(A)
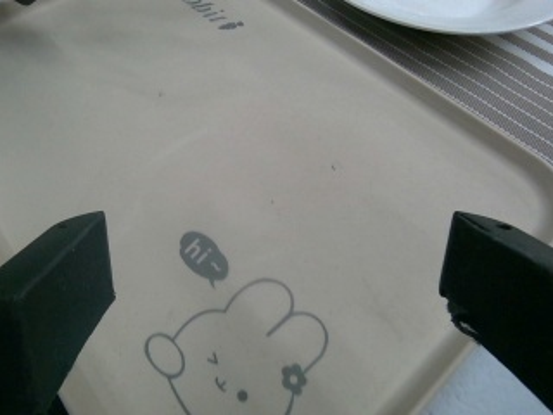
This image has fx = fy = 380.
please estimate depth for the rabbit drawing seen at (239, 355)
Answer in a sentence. Looking through the camera, the rabbit drawing seen at (239, 355) is about 17 cm away.
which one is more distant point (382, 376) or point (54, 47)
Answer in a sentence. Between point (54, 47) and point (382, 376), the one that lies farther from the camera is point (54, 47).
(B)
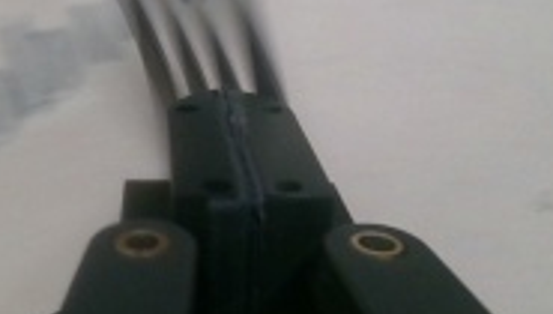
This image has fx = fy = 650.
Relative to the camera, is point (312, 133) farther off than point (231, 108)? yes
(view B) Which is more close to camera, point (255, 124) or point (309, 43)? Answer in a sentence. Measured from the camera, the closer of point (255, 124) and point (309, 43) is point (255, 124).
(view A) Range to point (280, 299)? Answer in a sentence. Point (280, 299) has a depth from the camera of 19 cm.
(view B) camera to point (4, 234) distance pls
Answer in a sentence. The distance from the camera to point (4, 234) is 10 cm.
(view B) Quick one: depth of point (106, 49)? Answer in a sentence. Point (106, 49) is at a depth of 12 cm.
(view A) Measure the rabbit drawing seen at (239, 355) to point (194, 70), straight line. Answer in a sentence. The distance of the rabbit drawing seen at (239, 355) from point (194, 70) is about 19 cm.
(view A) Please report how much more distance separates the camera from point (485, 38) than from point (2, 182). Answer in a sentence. The distance from the camera to point (485, 38) exceeds that to point (2, 182) by 10 cm.
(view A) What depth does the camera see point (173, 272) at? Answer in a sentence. Relative to the camera, point (173, 272) sits at a depth of 19 cm.
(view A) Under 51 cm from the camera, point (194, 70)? yes
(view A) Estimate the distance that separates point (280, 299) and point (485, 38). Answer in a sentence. distance from point (280, 299) to point (485, 38) is roughly 26 cm
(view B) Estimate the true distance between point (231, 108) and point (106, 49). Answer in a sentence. The direct distance between point (231, 108) and point (106, 49) works out to 3 cm.
